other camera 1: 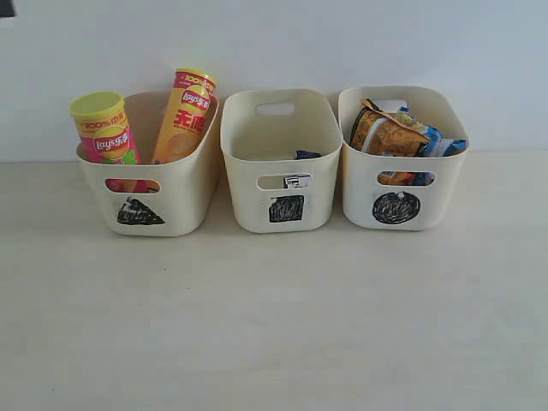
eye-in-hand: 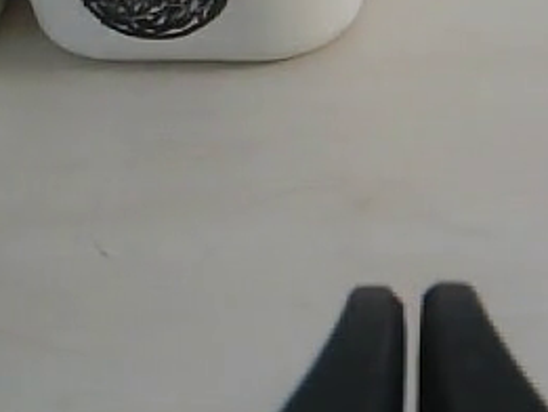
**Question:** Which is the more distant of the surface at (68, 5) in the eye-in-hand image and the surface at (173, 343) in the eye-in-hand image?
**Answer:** The surface at (68, 5) in the eye-in-hand image.

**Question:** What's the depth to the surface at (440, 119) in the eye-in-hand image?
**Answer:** 434 millimeters.

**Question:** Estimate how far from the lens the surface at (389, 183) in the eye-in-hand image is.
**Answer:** 406 millimeters.

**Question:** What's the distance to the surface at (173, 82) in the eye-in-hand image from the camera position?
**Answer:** 481 millimeters.

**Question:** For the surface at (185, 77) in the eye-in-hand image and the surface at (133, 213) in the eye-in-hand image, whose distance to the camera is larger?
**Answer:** The surface at (185, 77) in the eye-in-hand image.

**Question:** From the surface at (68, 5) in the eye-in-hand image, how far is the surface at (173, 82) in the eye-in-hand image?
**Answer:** 57 millimeters.

